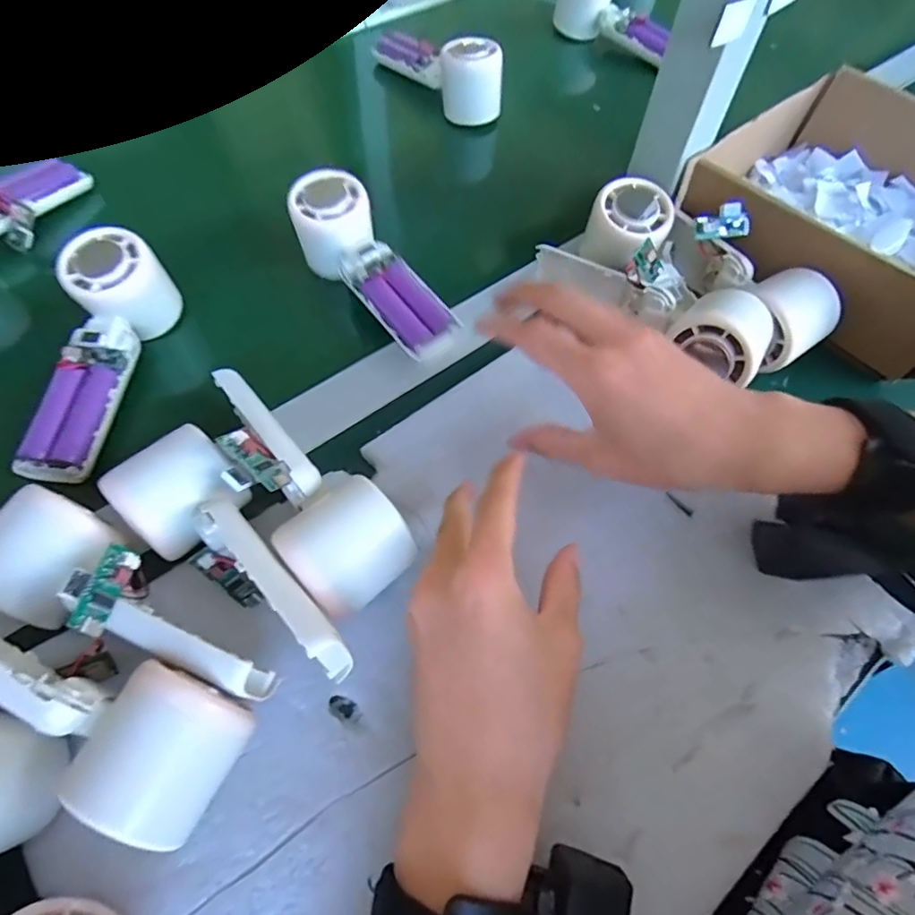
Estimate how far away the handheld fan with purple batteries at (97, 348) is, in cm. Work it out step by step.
Endpoints: (129, 230), (74, 484)
Actual size: about 16.4 cm
Apparent size = sqrt((129 - 74)^2 + (484 - 230)^2) = 260 px
Focal length: about 550 px
Depth = focal length * actual size / apparent size = 550 * 16.4 / 260 = 34.7 cm
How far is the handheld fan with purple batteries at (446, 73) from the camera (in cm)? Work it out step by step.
Endpoints: (375, 59), (503, 59)
Actual size: about 12.6 cm
Apparent size = 503 - 375 = 128 px
Depth = focal length * actual size / apparent size = 550 * 12.6 / 128 = 54.1 cm
